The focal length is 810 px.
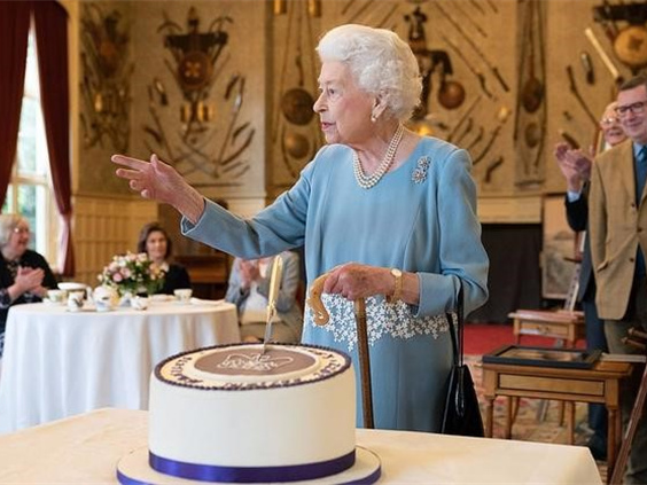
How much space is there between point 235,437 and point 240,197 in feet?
38.5

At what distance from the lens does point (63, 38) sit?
1103 centimetres

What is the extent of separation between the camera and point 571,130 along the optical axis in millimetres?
11184

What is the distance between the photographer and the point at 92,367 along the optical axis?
434cm

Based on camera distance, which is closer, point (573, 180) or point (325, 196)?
point (325, 196)

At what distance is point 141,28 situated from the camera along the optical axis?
13007 mm

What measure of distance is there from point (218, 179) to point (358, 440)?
11718 millimetres

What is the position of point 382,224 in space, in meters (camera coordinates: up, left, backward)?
(0.04, -0.13, -1.79)

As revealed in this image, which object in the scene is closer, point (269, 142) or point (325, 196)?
point (325, 196)

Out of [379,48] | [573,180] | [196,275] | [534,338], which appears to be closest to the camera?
[379,48]

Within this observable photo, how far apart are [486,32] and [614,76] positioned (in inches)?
81.6

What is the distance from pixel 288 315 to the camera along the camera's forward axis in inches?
229

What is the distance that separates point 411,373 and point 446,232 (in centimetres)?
32

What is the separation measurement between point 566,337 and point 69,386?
3.20 meters

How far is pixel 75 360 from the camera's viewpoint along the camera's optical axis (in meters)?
4.36

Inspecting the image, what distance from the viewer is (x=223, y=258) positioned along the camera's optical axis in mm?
11746

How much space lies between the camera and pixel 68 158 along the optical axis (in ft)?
36.9

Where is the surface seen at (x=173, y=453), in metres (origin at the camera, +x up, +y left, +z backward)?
(-0.27, 0.19, -1.04)

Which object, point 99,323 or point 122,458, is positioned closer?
point 122,458

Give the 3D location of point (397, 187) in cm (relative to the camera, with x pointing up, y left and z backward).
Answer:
(12, -16, -179)

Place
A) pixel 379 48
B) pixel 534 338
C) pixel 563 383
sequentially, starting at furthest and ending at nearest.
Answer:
pixel 534 338
pixel 563 383
pixel 379 48

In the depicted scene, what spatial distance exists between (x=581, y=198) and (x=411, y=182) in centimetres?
273

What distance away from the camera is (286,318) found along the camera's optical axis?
19.0ft
